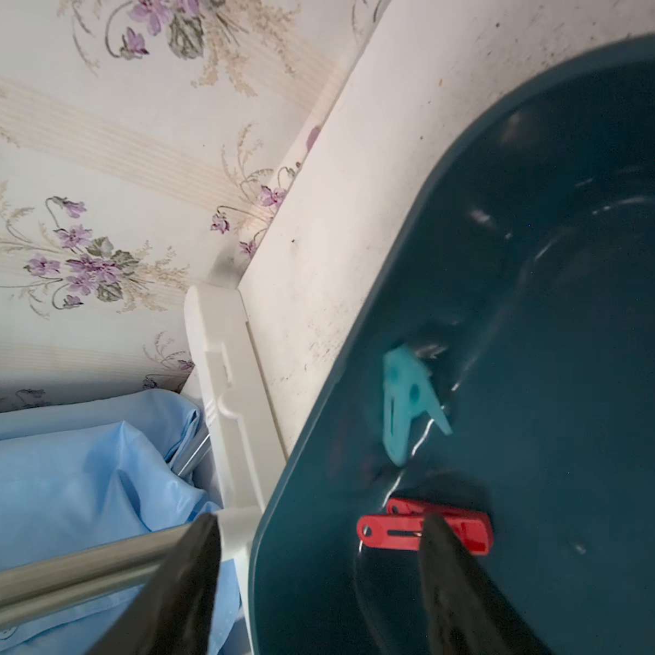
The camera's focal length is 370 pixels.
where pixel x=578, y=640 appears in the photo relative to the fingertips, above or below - below
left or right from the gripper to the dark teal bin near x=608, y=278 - right
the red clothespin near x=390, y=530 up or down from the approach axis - down
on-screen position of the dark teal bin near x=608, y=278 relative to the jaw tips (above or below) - above
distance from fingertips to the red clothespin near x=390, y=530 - 0.085 meters
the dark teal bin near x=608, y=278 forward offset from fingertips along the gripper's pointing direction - 0.056 meters
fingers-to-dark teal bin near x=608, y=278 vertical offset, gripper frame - up by 0.046 meters
